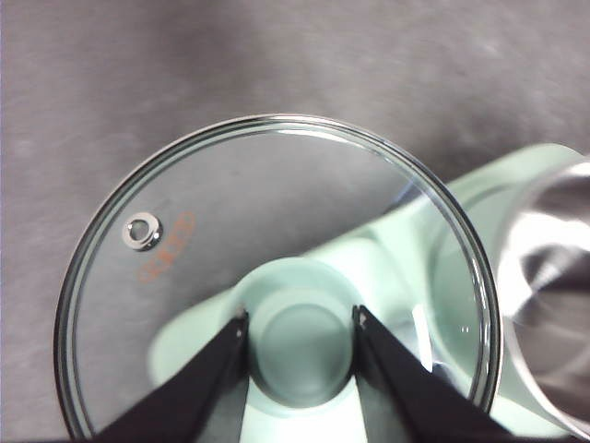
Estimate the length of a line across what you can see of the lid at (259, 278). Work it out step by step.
True size ~ 14.9 cm
Endpoints: (65, 280), (490, 276)
Size in pixels = sqrt((490 - 65)**2 + (280 - 276)**2) = 425 px
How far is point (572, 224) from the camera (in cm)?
23.7
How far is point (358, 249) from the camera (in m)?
0.266
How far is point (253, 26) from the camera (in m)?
0.365
